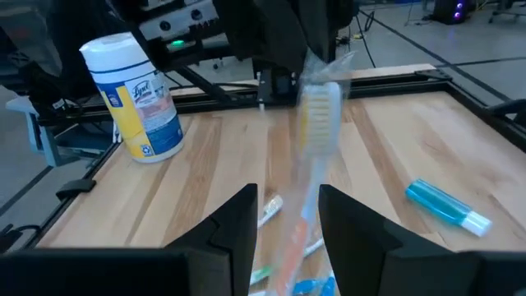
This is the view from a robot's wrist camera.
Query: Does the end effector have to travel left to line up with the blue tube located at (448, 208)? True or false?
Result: False.
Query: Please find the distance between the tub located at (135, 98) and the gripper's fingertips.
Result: 39.7 cm.
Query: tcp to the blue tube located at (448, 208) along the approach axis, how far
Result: 18.1 cm.
